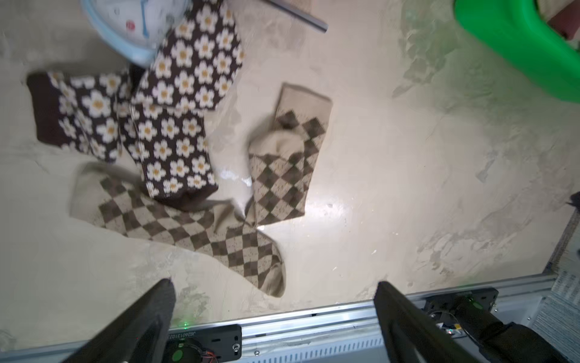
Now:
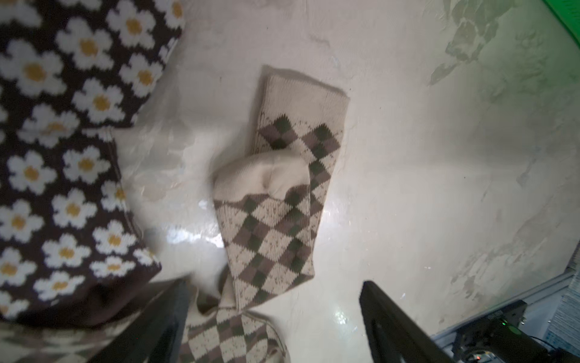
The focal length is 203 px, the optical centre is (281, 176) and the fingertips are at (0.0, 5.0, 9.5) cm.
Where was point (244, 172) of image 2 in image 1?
[267, 139]
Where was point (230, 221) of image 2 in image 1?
[257, 167]
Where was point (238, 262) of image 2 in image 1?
[259, 193]
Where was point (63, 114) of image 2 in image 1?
[190, 102]
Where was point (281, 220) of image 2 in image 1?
[285, 172]
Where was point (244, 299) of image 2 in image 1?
[260, 216]
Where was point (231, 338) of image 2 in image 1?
[249, 247]
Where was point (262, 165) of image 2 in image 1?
[277, 137]
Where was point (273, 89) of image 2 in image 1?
[286, 95]
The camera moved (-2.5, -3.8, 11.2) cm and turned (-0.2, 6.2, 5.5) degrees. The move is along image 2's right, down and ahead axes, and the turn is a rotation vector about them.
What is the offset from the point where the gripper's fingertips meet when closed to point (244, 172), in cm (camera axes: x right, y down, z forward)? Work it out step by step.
In image 1: (267, 139)
Lens distortion: small, but non-square pixels can throw off triangulation
Depth ≈ 14.6 cm
Right of the camera = (x - centre x) × depth / focal length = (244 - 281) × 14.6 / 203 = -2.7 cm
Down from the camera = (y - centre y) × depth / focal length = (172 - 176) × 14.6 / 203 = -0.3 cm
From the fingertips = (right, down, depth) - fingertips = (-2.7, -0.3, 14.6) - (0.0, 5.0, 9.5) = (-2.7, -5.3, 5.1) cm
Is that point where the fingertips would close? no
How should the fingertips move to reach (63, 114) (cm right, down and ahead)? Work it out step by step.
In image 1: (190, 102)
Lens distortion: small
With the camera's turn undone = (190, 102) rotated by (0.2, -6.2, -5.5) degrees = (155, 107)
Parallax in x = 155 - 63 = 92 px
Pixels from centre = 155 - 281 = -126 px
Depth = (focal length × move right - pixels from centre × move ahead) / parallax = (203 × (-2.5) - (-126) × 11.2) / 92 = (-507.5 - (-1411.2)) / 92 = 903.7 / 92 = 9.8 cm
Right of the camera ≈ -10.6 cm
Down from the camera ≈ -2.8 cm
From the fingertips = (right, down, depth) - fingertips = (-10.6, -2.8, 9.8) - (0.0, 5.0, 9.5) = (-10.6, -7.8, 0.3) cm
Is that point where the fingertips would close? no
